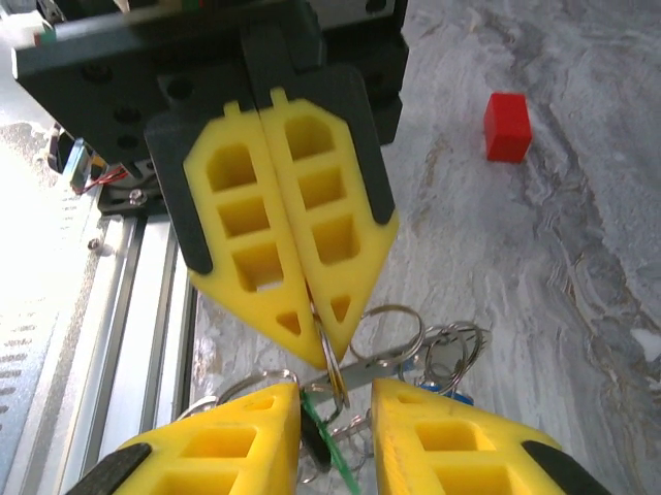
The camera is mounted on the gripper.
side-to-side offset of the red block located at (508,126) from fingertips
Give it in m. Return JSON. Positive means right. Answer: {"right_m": 0.148}
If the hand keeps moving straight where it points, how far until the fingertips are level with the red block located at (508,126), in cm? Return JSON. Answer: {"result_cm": 27.7}
